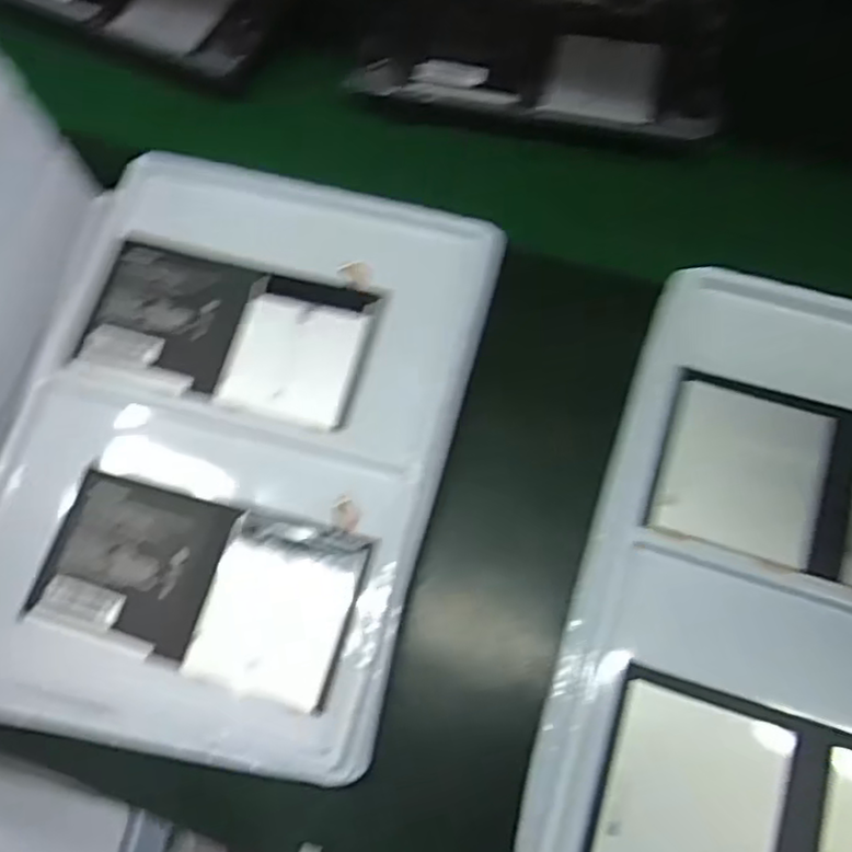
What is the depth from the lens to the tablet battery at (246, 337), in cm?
46.8
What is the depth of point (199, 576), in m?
0.418
